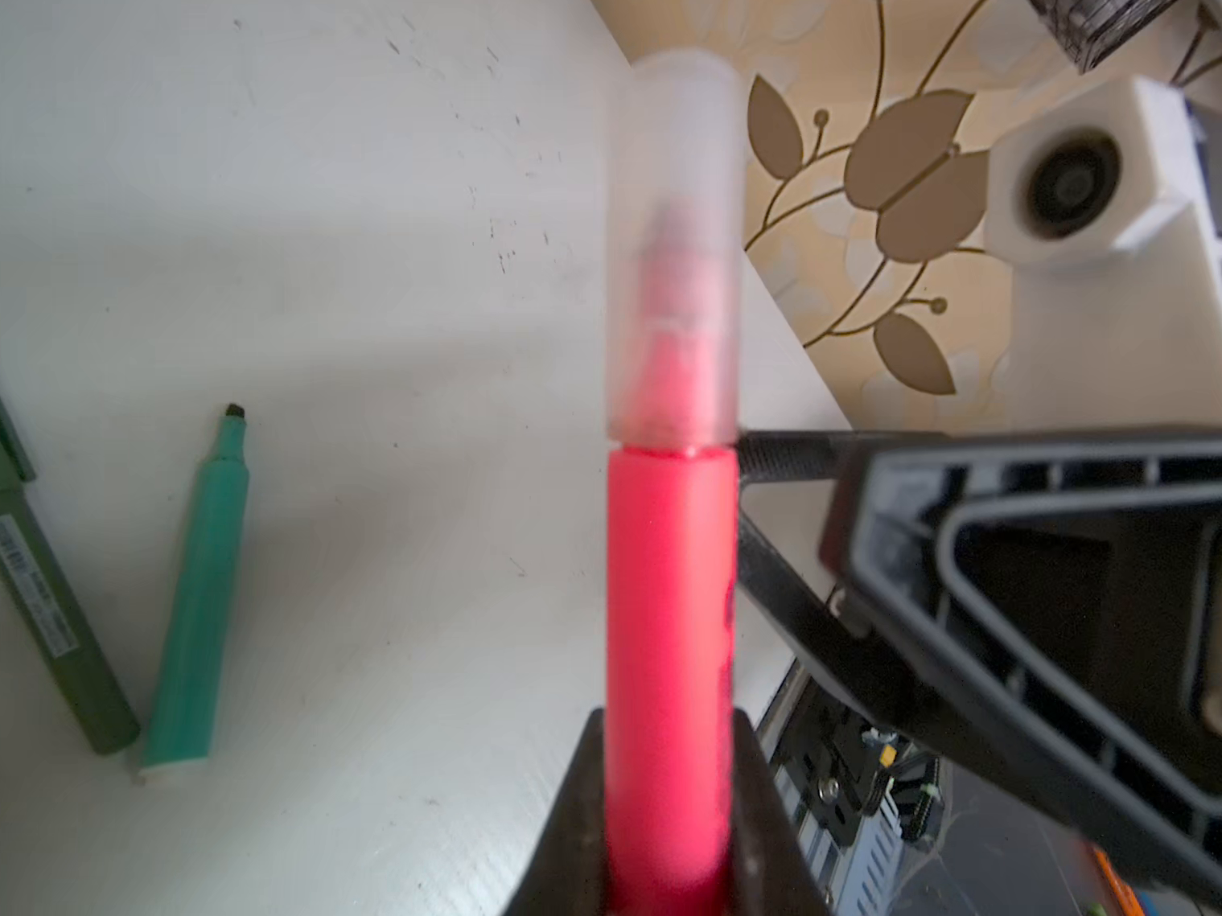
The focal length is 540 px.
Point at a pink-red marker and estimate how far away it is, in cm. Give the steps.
Position in the image: (667, 848)
Endpoints: (608, 482), (737, 484)
Size in the image = sqrt((737 - 608)^2 + (484 - 482)^2) = 129 px
True size: about 1.5 cm
Depth = focal length * true size / size in the image = 540 * 1.5 / 129 = 6.3 cm
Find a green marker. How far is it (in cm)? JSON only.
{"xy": [179, 738], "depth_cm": 16.1}
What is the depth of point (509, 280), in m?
0.346
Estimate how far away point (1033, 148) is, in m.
0.124
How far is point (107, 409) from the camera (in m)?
0.190
